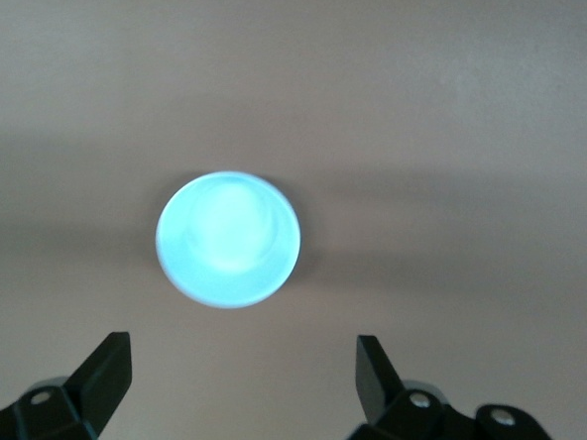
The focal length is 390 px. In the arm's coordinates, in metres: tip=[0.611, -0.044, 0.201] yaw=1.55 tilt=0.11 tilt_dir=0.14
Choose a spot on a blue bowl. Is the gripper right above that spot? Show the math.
Blue bowl: pixel (228, 232)
Going straight down, the gripper lands at: (254, 218)
Gap right in the picture ≈ -0.025 m
Gap up in the picture ≈ -0.014 m
Picture right, in the arm's axes = (cos(yaw), sin(yaw)) = (cos(1.55), sin(1.55)) = (0.021, 1.000)
Picture up, in the arm's axes = (-sin(yaw), cos(yaw)) = (-1.000, 0.021)
Move = gap right × picture right + gap up × picture up = -0.025 × (0.021, 1.000) + (-0.014) × (-1.000, 0.021) = (0.013, -0.025) m
New position = tip + move = (0.611, -0.044) + (0.013, -0.025) = (0.624, -0.069) m
Length of the move = √(0.013² + (-0.025)²) = 0.028 m
Lined up (within 0.02 m)? 0.028 ≥ 0.02, so no
